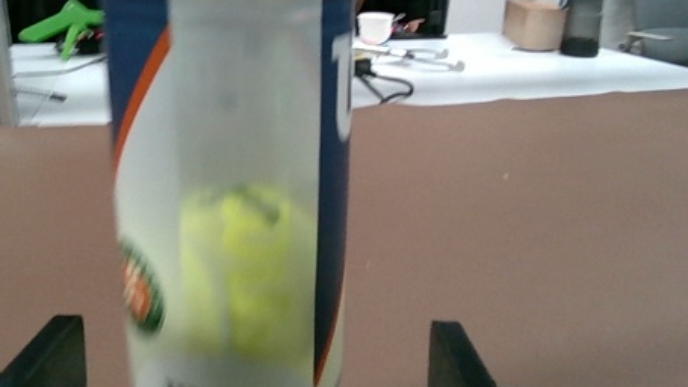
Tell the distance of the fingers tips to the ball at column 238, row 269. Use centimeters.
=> 2.6 centimeters
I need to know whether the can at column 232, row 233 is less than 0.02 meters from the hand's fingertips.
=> No
